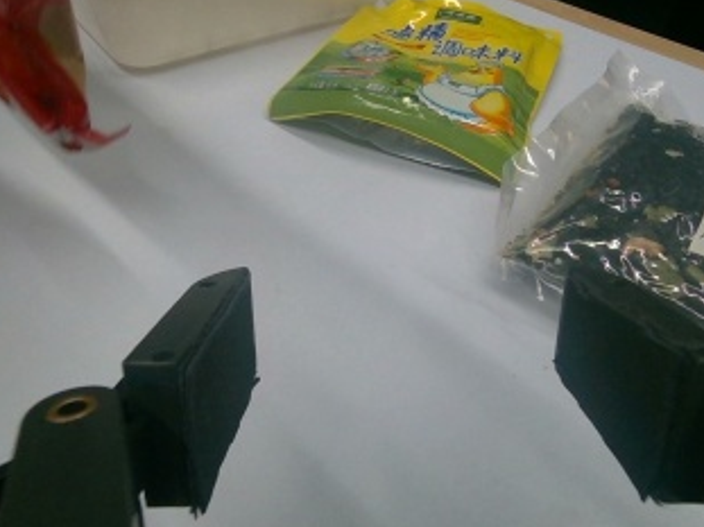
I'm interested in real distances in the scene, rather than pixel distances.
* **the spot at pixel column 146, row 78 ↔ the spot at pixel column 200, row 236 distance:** 0.15 m
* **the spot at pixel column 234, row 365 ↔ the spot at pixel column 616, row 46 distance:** 0.42 m
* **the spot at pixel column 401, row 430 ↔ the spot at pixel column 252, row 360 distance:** 0.09 m
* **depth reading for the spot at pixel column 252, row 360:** 0.10 m
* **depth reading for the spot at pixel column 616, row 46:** 0.38 m
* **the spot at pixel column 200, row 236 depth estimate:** 0.22 m
